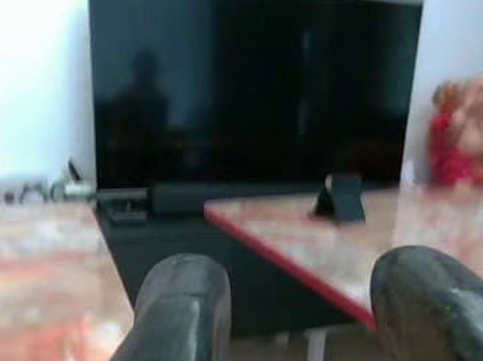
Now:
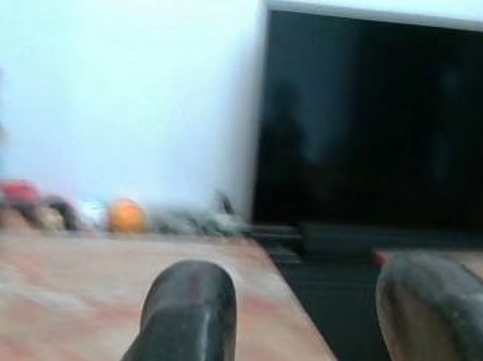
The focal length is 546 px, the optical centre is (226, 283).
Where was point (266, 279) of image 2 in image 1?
[82, 234]
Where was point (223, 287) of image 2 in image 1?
on the gripper
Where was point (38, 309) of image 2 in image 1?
out of view
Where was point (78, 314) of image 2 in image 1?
out of view
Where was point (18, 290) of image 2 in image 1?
out of view
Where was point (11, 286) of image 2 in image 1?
out of view
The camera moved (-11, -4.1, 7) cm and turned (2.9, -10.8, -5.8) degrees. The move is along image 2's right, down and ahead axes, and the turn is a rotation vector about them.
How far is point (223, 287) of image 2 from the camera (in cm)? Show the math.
Same point in image 1: it moves with the camera, so can't triangulate
Depth ≈ 9.2 cm
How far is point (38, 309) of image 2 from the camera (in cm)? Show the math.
Same point in image 1: out of view, so can't triangulate
Depth ≈ 62.3 cm
